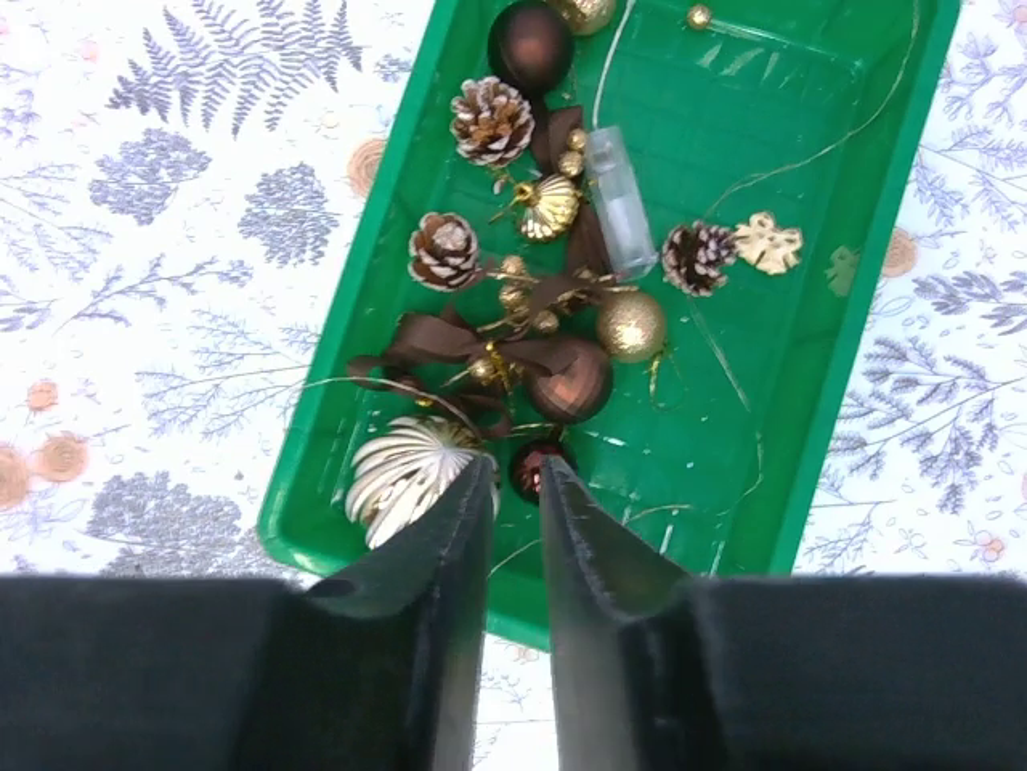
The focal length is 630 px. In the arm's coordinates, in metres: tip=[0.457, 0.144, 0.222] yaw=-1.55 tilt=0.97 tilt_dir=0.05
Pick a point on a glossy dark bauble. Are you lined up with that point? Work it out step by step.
Glossy dark bauble: at (525, 466)
Going straight down, the gripper lands at: (534, 465)
Offset right in the picture ≈ -0.004 m
Offset up in the picture ≈ 0.000 m
Picture right, in the arm's axes = (cos(yaw), sin(yaw)) = (cos(-1.55), sin(-1.55)) = (0.021, -1.000)
Picture up, in the arm's axes = (-sin(yaw), cos(yaw)) = (1.000, 0.021)
Move = offset right × picture right + offset up × picture up = -0.004 × (0.021, -1.000) + 0.000 × (1.000, 0.021) = (0.000, 0.004) m
Goal = tip + move = (0.457, 0.144) + (0.000, 0.004) = (0.457, 0.148) m
Length of the move = √(0.000² + 0.004²) = 0.004 m
Lined up (within 0.02 m)? 0.004 < 0.02, so yes
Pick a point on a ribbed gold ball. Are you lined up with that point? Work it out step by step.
Ribbed gold ball: at (633, 320)
Going straight down, the gripper lands at: (534, 465)
Offset right in the picture ≈ 0.052 m
Offset up in the picture ≈ 0.074 m
Picture right, in the arm's axes = (cos(yaw), sin(yaw)) = (cos(-1.55), sin(-1.55)) = (0.021, -1.000)
Picture up, in the arm's axes = (-sin(yaw), cos(yaw)) = (1.000, 0.021)
Move = offset right × picture right + offset up × picture up = 0.052 × (0.021, -1.000) + 0.074 × (1.000, 0.021) = (0.075, -0.050) m
Goal = tip + move = (0.457, 0.144) + (0.075, -0.050) = (0.532, 0.094) m
Length of the move = √(0.075² + (-0.050)²) = 0.090 m
Lined up (within 0.02 m)? 0.090 ≥ 0.02, so no
